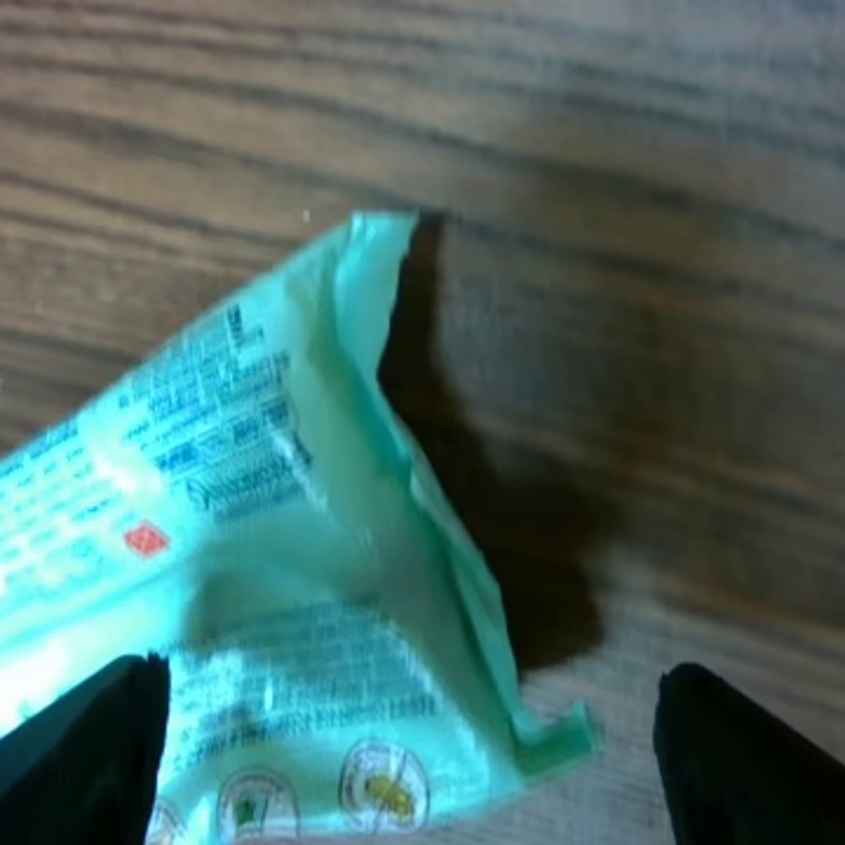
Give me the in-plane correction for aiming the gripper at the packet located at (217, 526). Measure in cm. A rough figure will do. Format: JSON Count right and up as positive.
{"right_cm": -3, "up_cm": 2}
